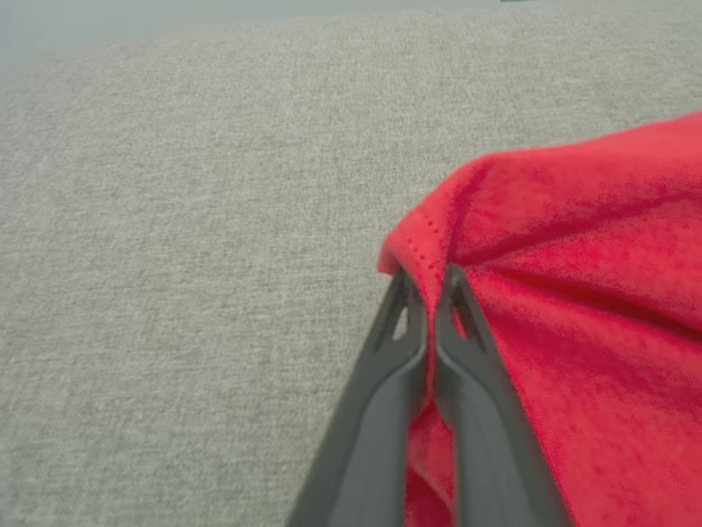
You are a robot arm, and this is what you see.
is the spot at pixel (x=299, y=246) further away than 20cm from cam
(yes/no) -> No.
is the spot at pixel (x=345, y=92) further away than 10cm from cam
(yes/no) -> Yes.
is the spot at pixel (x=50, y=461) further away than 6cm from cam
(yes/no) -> Yes.
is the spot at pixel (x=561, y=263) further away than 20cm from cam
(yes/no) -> No.
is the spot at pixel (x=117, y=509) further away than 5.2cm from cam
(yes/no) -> Yes.
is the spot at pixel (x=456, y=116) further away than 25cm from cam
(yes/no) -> No.
